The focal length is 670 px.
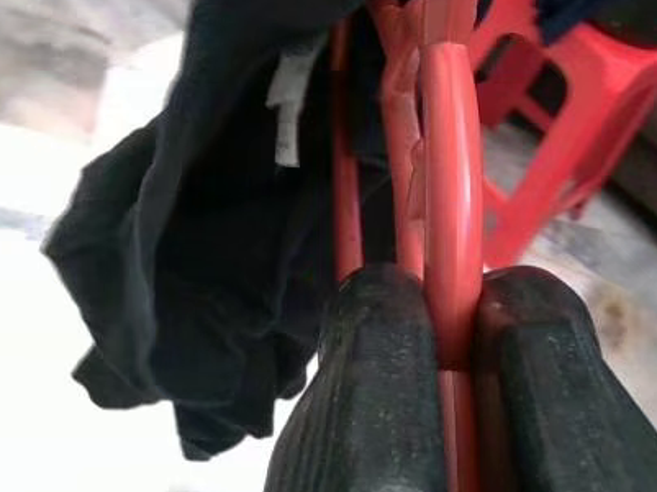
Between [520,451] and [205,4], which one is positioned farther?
[205,4]

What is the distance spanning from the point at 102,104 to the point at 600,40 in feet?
2.663

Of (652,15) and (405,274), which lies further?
(652,15)

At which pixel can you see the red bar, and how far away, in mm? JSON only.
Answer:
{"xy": [453, 107], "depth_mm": 93}

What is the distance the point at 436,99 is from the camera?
0.093 m

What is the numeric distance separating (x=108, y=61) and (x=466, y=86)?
4.123ft

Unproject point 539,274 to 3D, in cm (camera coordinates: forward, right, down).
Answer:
(8.2, 2.7, 0.4)

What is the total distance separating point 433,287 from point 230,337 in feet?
0.504

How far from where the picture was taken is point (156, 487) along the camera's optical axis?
0.807 metres

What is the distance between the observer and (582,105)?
0.978 meters

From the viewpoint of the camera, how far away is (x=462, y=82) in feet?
0.307

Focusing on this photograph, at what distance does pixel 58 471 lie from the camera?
793mm

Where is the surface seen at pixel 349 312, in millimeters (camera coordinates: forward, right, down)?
(75, 3, 8)

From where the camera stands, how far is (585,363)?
65 millimetres

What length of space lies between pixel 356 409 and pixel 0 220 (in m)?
1.027

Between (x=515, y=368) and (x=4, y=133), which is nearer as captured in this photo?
(x=515, y=368)

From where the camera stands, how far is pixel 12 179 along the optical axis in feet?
3.358

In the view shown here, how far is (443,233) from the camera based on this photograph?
88 mm
